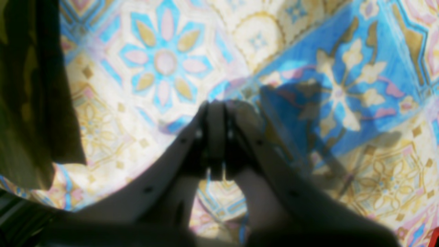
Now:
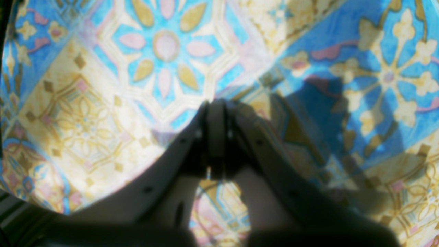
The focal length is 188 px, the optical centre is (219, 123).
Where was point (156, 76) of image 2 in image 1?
[156, 87]
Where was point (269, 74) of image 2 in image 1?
[250, 89]
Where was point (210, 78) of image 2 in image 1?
[202, 90]
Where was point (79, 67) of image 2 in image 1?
[87, 77]
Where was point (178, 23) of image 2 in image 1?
[176, 45]
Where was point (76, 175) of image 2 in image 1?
[78, 173]
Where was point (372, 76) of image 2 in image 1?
[327, 92]
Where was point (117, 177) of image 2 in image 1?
[118, 174]
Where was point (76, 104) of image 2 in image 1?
[82, 109]
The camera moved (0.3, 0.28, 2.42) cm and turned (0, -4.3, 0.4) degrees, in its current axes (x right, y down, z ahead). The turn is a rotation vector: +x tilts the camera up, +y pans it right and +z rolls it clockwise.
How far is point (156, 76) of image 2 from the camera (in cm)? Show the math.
In image 1: (156, 87)
Lens distortion: small
Corrected for the turn = (156, 87) rotated by (0, 4.3, -0.4) degrees = (171, 88)
Parallax in x = 171 - 156 = 15 px
Pixels from centre = 171 - 219 = -48 px
Depth = (focal length * move right - pixels from centre * move ahead) / parallax = (188 * 0.3 - (-48) * 2.42) / 15 = (56.4 - (-116.16)) / 15 = 172.56 / 15 = 11.5 cm
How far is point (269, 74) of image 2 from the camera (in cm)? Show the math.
In image 1: (250, 89)
Lens distortion: small
Corrected for the turn = (250, 89) rotated by (0, 4.3, -0.4) degrees = (264, 88)
Parallax in y = 88 - 74 = 14 px
Pixels from centre = 88 - 123 = -35 px
Depth = (focal length * move down - pixels from centre * move ahead) / parallax = (188 * 0.28 - (-35) * 2.42) / 14 = (52.64 - (-84.7)) / 14 = 137.34 / 14 = 9.8 cm
